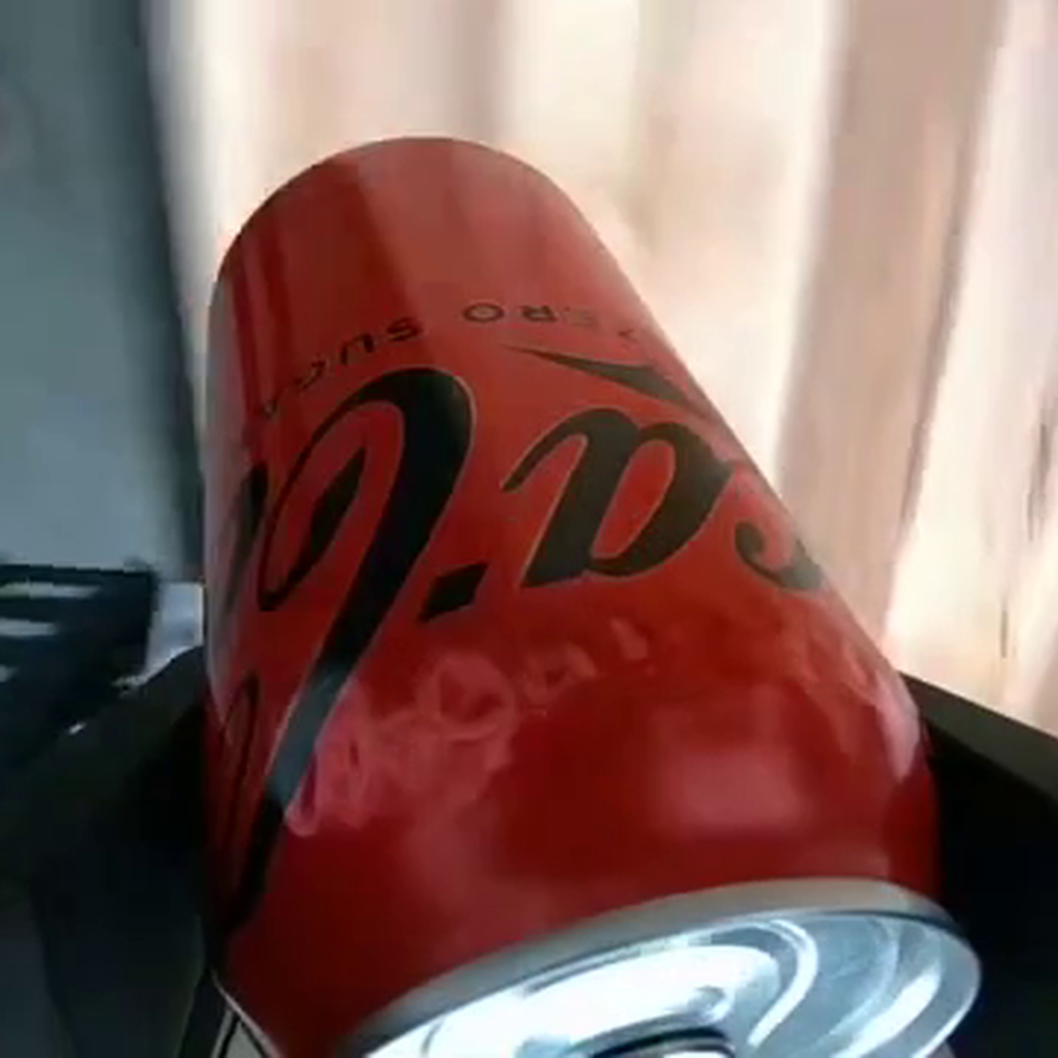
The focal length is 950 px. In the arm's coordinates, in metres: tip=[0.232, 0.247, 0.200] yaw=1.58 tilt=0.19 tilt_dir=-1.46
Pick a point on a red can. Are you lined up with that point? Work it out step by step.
Red can: pixel (539, 677)
Where the gripper would land: (562, 689)
Gap right in the picture ≈ 0.000 m
Gap up in the picture ≈ 0.022 m
Picture right, in the arm's axes = (cos(yaw), sin(yaw)) = (cos(1.58), sin(1.58)) = (-0.009, 1.000)
Picture up, in the arm's axes = (-sin(yaw), cos(yaw)) = (-1.000, -0.009)
Move = gap right × picture right + gap up × picture up = 0.000 × (-0.009, 1.000) + 0.022 × (-1.000, -0.009) = (-0.022, 0.000) m
Goal = tip + move = (0.232, 0.247) + (-0.022, 0.000) = (0.210, 0.247) m
Length of the move = √((-0.022)² + 0.000²) = 0.022 m
Lined up (within 0.02 m)? 0.022 ≥ 0.02, so no
